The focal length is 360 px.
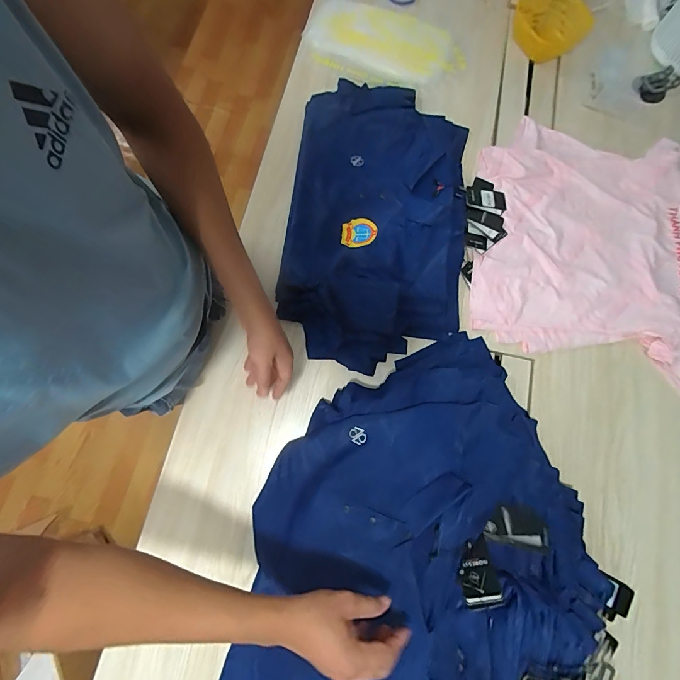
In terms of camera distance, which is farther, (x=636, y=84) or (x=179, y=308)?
(x=636, y=84)

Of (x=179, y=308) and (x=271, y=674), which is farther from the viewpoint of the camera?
(x=271, y=674)

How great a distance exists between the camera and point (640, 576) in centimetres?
64.8

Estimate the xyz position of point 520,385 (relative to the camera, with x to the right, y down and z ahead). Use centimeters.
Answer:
(36.9, 9.2, 72.8)

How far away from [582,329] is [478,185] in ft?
1.317

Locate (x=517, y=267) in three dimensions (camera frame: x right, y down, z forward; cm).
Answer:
(38.9, -16.0, 78.2)

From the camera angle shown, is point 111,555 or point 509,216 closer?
point 111,555

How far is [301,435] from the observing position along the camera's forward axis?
69.3 centimetres

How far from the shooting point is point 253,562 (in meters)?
0.625

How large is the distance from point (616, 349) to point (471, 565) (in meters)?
0.550

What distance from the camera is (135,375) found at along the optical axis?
1.218ft

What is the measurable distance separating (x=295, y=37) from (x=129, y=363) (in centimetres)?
214.2

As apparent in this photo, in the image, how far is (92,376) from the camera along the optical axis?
1.018 ft

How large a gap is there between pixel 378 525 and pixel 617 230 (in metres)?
0.828

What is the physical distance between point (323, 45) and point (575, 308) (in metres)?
0.891

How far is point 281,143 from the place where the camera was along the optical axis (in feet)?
2.642

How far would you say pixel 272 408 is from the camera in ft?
2.309

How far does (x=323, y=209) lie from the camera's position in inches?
30.28

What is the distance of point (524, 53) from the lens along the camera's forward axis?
97.9 centimetres

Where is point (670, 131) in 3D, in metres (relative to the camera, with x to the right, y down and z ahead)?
(0.845, -0.534, 0.911)

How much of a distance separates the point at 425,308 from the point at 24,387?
629mm

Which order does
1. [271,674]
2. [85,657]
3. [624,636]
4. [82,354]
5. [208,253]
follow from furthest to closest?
[85,657] → [624,636] → [271,674] → [208,253] → [82,354]

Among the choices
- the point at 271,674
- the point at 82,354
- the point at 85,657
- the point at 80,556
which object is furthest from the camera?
the point at 85,657
